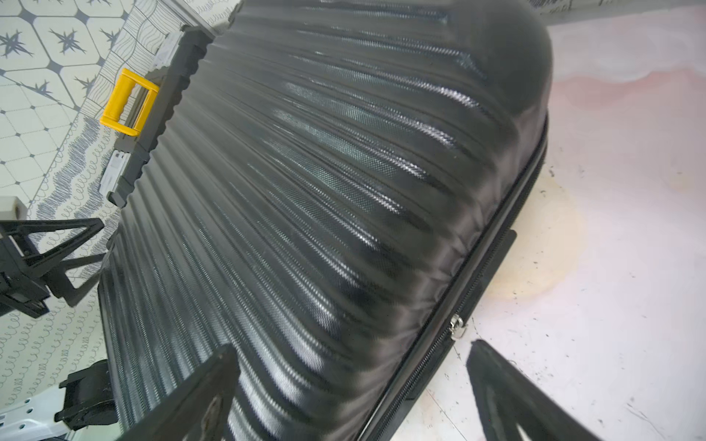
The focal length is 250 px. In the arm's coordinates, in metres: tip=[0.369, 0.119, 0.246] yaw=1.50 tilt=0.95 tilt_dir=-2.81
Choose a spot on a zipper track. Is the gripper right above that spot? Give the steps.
Zipper track: pixel (410, 383)
Where the gripper would land: (403, 346)
Gap right in the picture ≈ -0.012 m (measured in the arm's xy plane; from this camera angle, the point appears right of the landing spot)
Gap up in the picture ≈ -0.026 m
Picture right, in the arm's axes = (cos(yaw), sin(yaw)) = (cos(1.50), sin(1.50)) = (0.071, 0.997)
Picture up, in the arm's axes = (-sin(yaw), cos(yaw)) = (-0.997, 0.071)
Move = gap right × picture right + gap up × picture up = -0.012 × (0.071, 0.997) + (-0.026) × (-0.997, 0.071) = (0.025, -0.014) m
New position = tip + move = (0.369, 0.119) + (0.025, -0.014) = (0.394, 0.105) m
Distance to move = √(0.025² + (-0.014)²) = 0.029 m
Lined up (within 0.02 m)? 0.029 ≥ 0.02, so no
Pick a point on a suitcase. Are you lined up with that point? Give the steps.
Suitcase: pixel (427, 78)
Where the gripper would land: (403, 346)
Gap right in the picture ≈ 0.042 m
Gap up in the picture ≈ 0.111 m
Picture right, in the arm's axes = (cos(yaw), sin(yaw)) = (cos(1.50), sin(1.50)) = (0.071, 0.997)
Picture up, in the arm's axes = (-sin(yaw), cos(yaw)) = (-0.997, 0.071)
Move = gap right × picture right + gap up × picture up = 0.042 × (0.071, 0.997) + 0.111 × (-0.997, 0.071) = (-0.108, 0.050) m
New position = tip + move = (0.369, 0.119) + (-0.108, 0.050) = (0.261, 0.169) m
Distance to move = √((-0.108)² + 0.050²) = 0.119 m
Lined up (within 0.02 m)? 0.119 ≥ 0.02, so no
